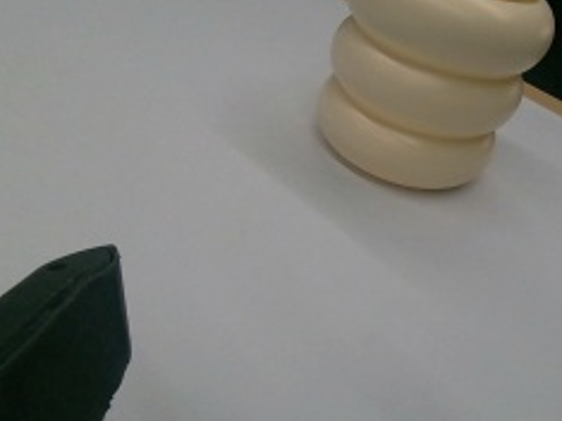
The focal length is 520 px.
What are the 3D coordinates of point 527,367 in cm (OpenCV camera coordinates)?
(9.6, 6.1, 19.3)

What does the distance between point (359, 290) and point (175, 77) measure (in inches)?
7.24

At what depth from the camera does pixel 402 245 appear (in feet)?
0.780

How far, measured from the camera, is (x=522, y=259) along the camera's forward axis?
247 mm

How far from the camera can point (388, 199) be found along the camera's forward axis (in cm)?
26.5

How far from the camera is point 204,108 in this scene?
0.299 metres

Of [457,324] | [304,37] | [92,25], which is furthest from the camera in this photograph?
[304,37]

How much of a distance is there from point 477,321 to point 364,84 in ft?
0.396

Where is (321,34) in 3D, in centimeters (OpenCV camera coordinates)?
(3.5, -14.6, 43.5)

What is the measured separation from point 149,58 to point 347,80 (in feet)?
0.461

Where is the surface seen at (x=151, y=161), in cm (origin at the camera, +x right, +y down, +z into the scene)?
(-6.0, -2.3, 25.1)

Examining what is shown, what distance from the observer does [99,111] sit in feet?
0.903

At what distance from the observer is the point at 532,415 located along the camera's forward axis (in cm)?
17.6

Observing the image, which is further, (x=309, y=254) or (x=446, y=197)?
(x=446, y=197)

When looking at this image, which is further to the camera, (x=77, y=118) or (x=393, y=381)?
(x=77, y=118)

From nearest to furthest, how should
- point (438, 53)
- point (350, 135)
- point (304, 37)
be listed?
1. point (438, 53)
2. point (350, 135)
3. point (304, 37)

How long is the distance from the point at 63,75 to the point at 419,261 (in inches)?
8.47

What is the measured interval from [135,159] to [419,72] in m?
0.137

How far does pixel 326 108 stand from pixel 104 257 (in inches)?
8.26

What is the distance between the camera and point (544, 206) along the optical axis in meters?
0.291

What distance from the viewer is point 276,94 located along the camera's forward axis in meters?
0.329

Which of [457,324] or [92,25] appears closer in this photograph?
[457,324]

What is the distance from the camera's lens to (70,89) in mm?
286
